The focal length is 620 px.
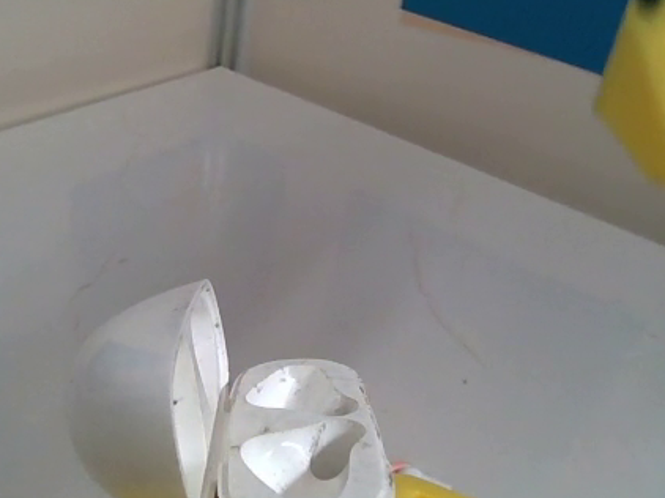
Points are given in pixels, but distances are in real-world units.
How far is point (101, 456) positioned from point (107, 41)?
0.72 metres

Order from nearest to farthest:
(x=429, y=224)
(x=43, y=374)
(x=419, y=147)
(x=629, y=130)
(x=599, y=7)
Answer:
(x=629, y=130) < (x=43, y=374) < (x=429, y=224) < (x=599, y=7) < (x=419, y=147)

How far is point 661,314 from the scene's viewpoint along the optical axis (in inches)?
21.54

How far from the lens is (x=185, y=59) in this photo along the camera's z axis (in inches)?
32.77

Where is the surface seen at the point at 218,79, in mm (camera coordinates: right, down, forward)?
(-147, -217, 800)

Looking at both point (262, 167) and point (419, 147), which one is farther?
point (419, 147)

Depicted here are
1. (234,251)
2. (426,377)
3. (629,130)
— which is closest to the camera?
(629,130)

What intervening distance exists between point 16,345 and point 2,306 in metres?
0.04

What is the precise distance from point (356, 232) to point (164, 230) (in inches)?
6.62

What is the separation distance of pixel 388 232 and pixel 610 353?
208 millimetres

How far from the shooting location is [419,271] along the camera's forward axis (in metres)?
0.53

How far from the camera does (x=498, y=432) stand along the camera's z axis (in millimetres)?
390

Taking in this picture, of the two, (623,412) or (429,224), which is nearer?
(623,412)

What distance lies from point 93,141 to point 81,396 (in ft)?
1.92

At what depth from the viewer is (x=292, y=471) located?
0.228ft

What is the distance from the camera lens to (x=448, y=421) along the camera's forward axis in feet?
1.27

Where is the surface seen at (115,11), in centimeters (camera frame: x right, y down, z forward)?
(-24.4, -26.6, 69.6)

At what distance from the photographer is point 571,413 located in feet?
1.37

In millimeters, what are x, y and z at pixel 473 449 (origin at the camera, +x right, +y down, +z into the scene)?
(85, 122, 374)

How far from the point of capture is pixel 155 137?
0.63 meters

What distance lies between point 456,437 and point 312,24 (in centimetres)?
60.8

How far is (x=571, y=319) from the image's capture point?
514 mm
